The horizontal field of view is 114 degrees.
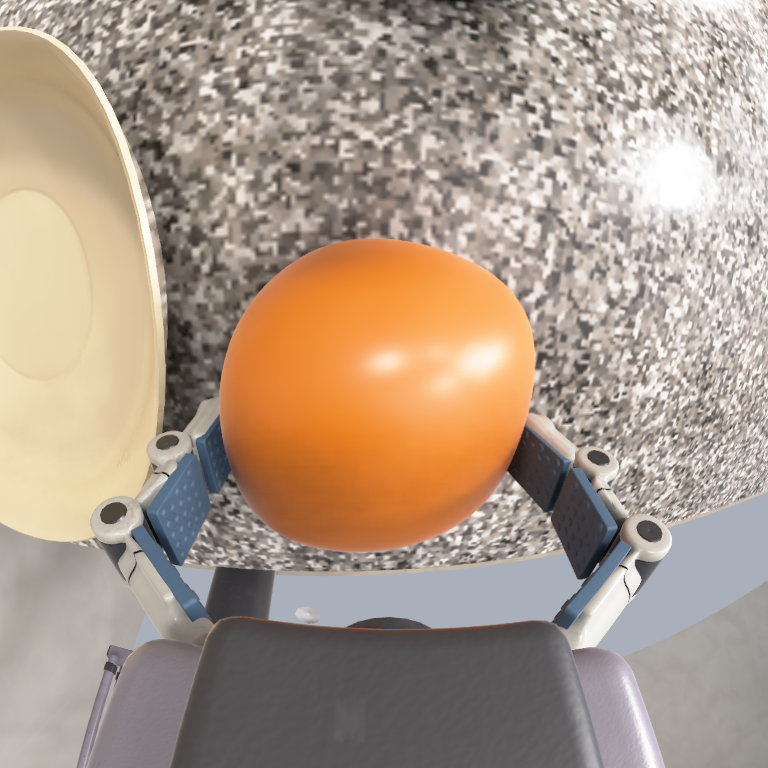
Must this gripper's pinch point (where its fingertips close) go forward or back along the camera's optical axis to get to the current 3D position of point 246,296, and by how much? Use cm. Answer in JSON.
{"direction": "forward", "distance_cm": 3.0}

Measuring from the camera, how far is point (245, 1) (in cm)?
10.5

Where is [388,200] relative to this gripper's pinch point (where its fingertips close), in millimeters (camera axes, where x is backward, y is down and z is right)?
(-17, -97, 3)

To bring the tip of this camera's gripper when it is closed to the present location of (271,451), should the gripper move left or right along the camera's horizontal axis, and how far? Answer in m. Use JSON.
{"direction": "left", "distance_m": 0.026}

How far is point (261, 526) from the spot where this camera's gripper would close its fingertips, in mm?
145

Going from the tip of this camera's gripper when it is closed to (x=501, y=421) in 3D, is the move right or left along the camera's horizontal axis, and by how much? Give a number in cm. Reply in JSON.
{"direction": "right", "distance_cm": 3.2}

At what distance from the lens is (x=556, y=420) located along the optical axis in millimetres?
214

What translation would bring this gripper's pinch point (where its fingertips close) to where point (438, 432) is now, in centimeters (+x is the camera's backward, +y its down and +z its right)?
(5.1, -0.5, 1.3)

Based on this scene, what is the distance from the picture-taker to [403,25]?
0.388ft

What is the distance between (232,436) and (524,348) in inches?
3.39

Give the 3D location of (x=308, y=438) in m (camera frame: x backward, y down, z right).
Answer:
(-0.085, 0.012, -0.017)

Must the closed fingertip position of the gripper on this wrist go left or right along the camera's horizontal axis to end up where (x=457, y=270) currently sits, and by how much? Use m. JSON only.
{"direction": "right", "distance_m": 0.022}

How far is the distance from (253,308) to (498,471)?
9.0 centimetres

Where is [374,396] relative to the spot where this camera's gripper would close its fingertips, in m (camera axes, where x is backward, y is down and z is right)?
(0.057, -0.014, -0.001)

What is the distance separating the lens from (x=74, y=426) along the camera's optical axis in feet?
0.562

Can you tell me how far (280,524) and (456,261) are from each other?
0.316 ft

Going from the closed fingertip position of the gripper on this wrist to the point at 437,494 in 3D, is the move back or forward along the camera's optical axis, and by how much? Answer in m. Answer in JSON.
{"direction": "back", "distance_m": 0.038}

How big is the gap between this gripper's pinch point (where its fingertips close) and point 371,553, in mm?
151

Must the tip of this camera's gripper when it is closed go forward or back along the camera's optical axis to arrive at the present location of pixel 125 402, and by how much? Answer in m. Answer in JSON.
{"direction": "forward", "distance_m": 0.025}

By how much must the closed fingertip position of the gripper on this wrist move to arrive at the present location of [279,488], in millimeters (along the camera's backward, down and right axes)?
(44, 11, -26)
